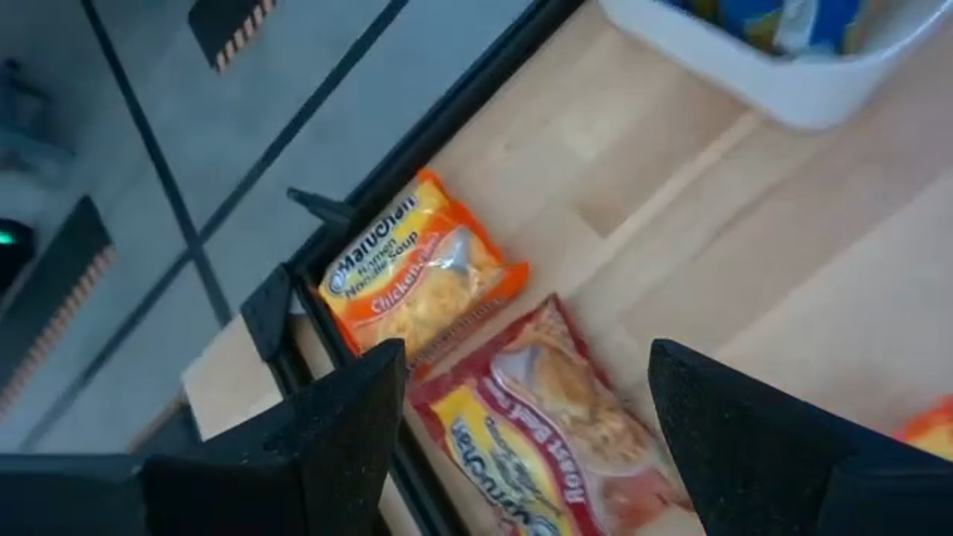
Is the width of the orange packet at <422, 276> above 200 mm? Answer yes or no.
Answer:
No
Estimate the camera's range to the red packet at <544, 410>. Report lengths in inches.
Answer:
10.2
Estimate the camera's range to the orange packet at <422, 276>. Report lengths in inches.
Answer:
12.4
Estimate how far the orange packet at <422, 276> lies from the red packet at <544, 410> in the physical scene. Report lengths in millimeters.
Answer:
117
